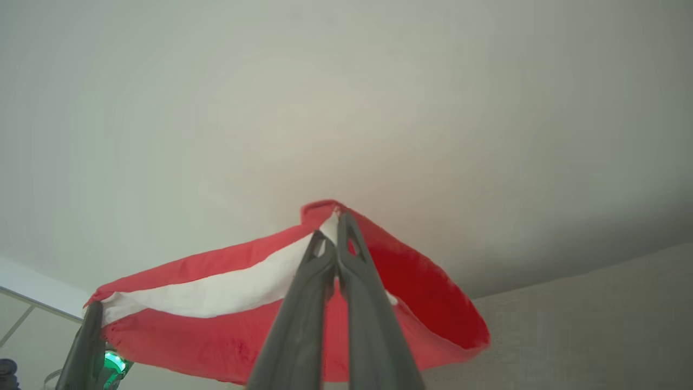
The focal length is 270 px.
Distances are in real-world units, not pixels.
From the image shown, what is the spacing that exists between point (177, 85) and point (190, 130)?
5.9cm

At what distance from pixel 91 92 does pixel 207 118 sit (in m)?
0.16

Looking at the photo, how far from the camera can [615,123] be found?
0.23 m

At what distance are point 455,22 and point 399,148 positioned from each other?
12.6 cm

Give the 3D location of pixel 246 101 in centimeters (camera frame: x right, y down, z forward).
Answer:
(-11.7, -13.2, 30.0)

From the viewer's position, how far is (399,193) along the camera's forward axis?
13.64 inches

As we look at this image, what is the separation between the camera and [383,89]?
0.26 meters

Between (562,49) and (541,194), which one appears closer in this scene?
(562,49)

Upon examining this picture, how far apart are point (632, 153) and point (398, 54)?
0.25 metres

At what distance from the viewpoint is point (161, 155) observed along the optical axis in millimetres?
383

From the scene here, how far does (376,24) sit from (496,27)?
98 mm

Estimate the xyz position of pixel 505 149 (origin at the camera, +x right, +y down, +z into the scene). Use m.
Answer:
(0.166, -0.070, 0.276)

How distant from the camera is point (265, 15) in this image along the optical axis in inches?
9.26

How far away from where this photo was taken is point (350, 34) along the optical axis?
234 mm

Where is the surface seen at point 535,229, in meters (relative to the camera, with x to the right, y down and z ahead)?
(0.243, 0.018, 0.337)

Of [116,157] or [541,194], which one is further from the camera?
[116,157]

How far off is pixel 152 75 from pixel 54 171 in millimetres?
348

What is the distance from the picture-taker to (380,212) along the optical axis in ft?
1.24

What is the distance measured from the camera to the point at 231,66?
275 millimetres

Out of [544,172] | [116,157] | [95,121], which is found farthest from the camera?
[116,157]

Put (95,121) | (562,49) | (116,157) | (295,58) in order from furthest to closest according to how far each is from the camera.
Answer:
(116,157), (95,121), (295,58), (562,49)

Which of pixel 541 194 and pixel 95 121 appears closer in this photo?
pixel 541 194

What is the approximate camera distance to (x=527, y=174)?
0.947ft
